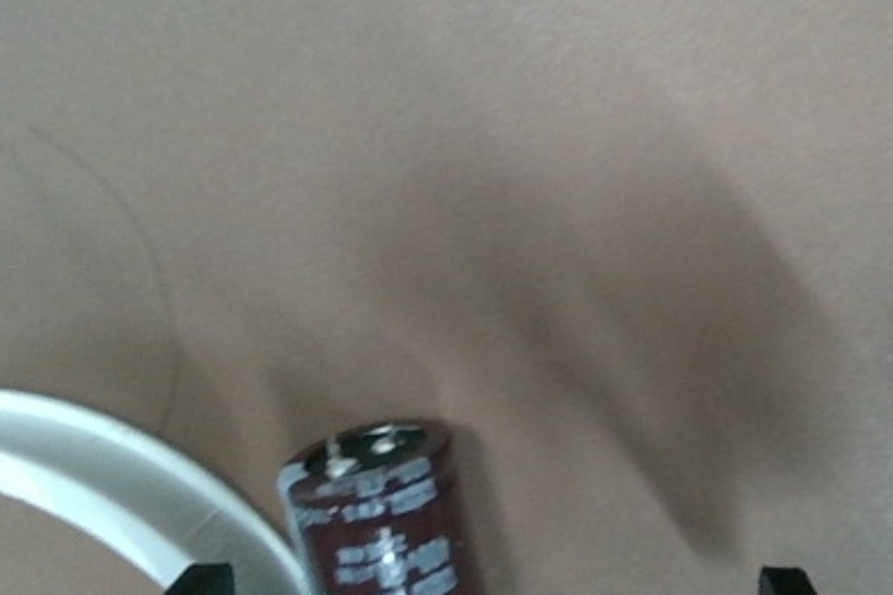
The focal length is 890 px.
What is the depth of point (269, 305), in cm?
16.6
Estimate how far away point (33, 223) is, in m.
0.169
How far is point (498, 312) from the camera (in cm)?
16.1
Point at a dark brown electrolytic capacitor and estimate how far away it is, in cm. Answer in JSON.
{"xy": [388, 575], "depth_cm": 14.2}
